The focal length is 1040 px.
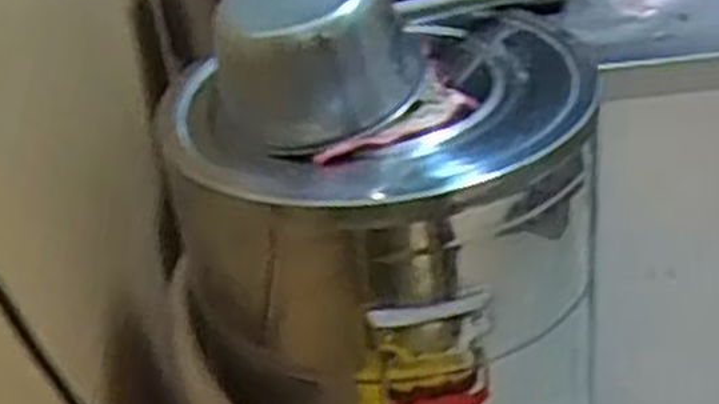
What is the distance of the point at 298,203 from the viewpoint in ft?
2.420

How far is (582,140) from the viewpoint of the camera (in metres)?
0.805

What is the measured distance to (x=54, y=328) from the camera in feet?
3.509

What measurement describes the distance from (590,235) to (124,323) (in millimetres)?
488

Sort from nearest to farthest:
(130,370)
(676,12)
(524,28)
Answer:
(524,28) < (130,370) < (676,12)

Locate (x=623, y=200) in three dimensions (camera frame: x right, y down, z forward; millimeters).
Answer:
(310, -1, 1229)

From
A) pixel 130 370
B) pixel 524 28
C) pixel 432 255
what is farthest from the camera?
pixel 130 370

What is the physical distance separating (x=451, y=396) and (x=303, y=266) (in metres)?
0.177

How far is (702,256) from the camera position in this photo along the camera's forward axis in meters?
1.289

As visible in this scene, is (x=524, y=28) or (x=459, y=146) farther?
(x=524, y=28)

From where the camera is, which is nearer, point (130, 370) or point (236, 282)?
point (236, 282)

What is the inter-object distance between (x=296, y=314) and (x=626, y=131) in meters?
0.531

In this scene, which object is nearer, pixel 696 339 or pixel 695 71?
pixel 695 71

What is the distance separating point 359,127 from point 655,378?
2.475 feet

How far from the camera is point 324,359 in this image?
82.1 centimetres

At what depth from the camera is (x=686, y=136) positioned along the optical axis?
118.5 centimetres

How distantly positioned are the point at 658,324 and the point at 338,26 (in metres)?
0.735

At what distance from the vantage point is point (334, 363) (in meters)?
0.824

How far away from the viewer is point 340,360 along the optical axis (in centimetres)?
81.9

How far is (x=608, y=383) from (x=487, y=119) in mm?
667

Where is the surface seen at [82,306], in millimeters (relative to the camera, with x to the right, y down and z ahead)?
(-286, 107, 1055)

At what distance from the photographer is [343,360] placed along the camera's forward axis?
2.684ft

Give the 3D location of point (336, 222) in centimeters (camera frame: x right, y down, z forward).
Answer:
(-1.6, 1.4, 74.0)
